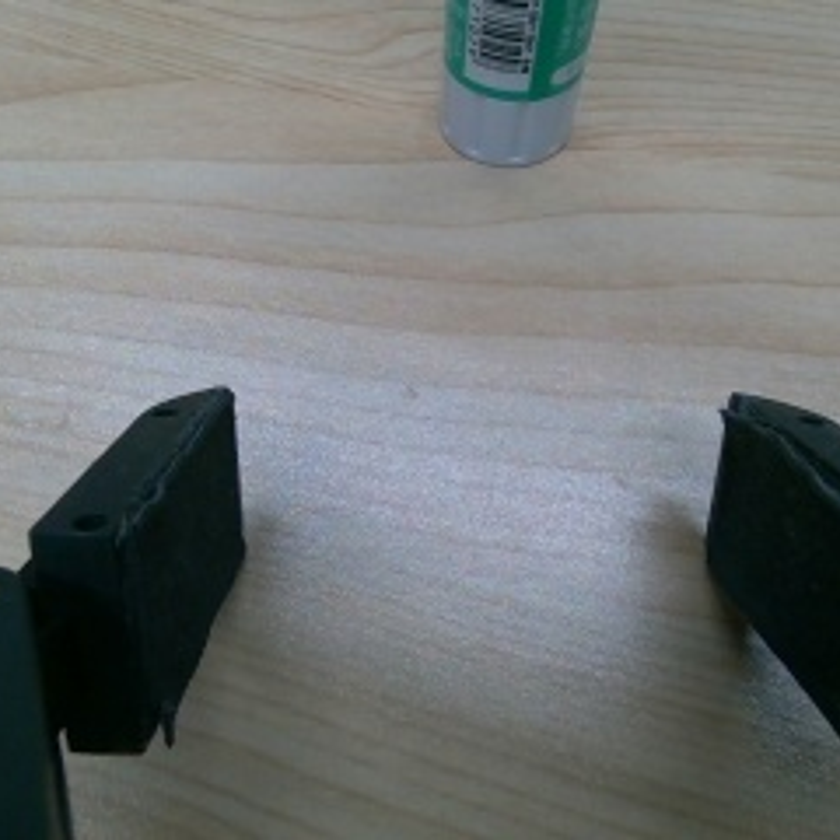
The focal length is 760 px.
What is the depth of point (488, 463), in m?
0.112
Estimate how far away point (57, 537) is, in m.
0.062
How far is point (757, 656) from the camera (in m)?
0.099
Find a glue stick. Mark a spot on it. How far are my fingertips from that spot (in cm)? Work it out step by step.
Where the fingertips would meet: pixel (475, 464), depth ≈ 11.2 cm
Glue stick: pixel (516, 40), depth ≈ 11.8 cm
Forward = object depth - fingertip depth = 11.8 - 11.2 = 0.6 cm
Right of the fingertips ≈ 0.7 cm
Down from the fingertips ≈ -6.6 cm
Distance = √(forward² + right² + down²) = √(0.6² + 0.7² + (-6.6)²) = 6.7 cm
